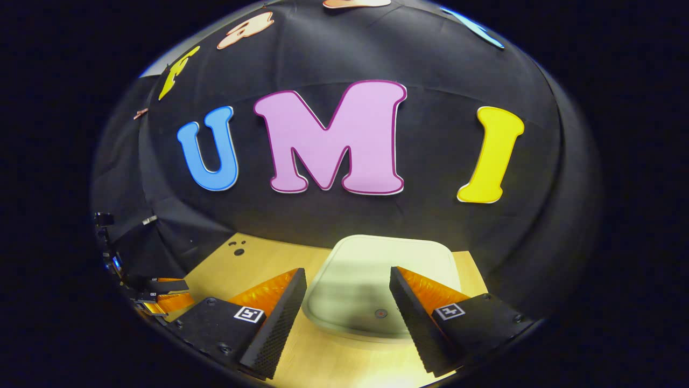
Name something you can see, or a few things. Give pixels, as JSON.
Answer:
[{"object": "lid", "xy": [365, 264]}]

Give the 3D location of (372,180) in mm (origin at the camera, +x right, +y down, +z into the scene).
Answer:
(64, -51, 394)

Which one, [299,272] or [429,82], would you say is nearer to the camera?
[299,272]

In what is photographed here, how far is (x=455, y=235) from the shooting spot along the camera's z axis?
0.480 meters

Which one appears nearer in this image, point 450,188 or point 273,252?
point 450,188

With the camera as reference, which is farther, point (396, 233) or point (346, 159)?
point (396, 233)

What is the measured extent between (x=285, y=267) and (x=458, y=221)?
0.606 m

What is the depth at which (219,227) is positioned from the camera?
698mm

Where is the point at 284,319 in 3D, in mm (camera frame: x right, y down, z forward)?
(-36, 81, 76)

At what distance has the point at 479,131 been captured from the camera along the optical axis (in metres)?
0.266

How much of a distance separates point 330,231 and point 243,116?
46.7 centimetres

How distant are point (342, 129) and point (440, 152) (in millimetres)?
220

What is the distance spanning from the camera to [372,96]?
0.284m

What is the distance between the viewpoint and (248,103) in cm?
31.5

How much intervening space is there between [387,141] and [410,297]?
0.325 metres

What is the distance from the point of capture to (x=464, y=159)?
319 mm

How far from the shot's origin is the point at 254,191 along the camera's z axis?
47.7 centimetres

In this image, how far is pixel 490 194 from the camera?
13.82 inches
